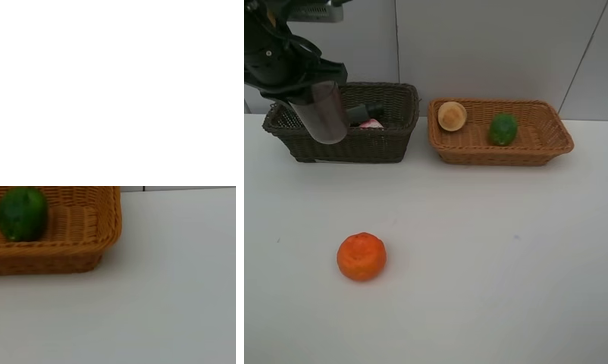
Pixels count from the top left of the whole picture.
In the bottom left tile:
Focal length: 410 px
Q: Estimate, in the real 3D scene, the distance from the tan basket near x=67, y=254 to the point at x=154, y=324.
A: 0.131 meters.
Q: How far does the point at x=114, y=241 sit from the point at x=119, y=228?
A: 0.024 meters.
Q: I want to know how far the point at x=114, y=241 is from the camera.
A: 0.500 meters.
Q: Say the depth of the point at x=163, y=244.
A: 0.593 meters.
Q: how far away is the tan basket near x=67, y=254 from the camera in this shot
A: 0.490 meters.
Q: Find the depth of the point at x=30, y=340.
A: 0.470 meters.
